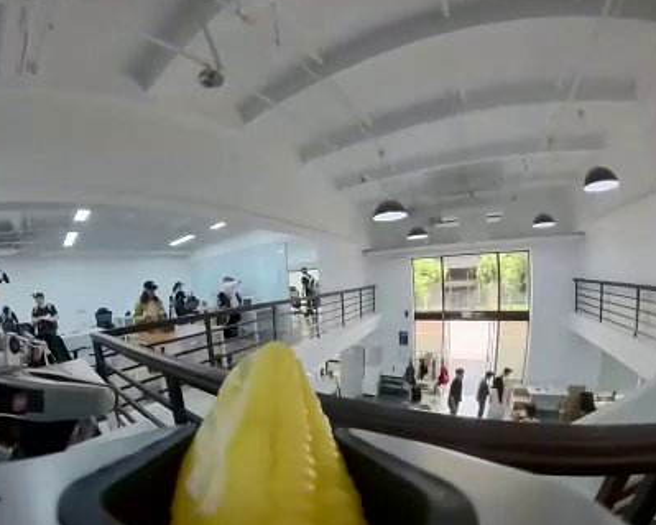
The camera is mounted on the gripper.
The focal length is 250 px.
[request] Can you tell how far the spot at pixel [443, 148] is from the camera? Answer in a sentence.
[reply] The spot at pixel [443, 148] is at a depth of 458.1 cm.
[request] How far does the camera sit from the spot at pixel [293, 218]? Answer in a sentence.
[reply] From the viewpoint of this photo, the spot at pixel [293, 218] is 418.0 cm away.
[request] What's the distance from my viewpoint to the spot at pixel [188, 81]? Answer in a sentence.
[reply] In camera coordinates, the spot at pixel [188, 81] has a depth of 222.0 cm.
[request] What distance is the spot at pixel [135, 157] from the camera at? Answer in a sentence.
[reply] In camera coordinates, the spot at pixel [135, 157] has a depth of 200.1 cm.
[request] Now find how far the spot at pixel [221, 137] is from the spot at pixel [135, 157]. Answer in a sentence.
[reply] In the real scene, the spot at pixel [135, 157] and the spot at pixel [221, 137] are separated by 127.3 cm, point to point.
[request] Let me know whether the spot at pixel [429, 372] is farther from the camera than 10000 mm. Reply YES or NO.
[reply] NO
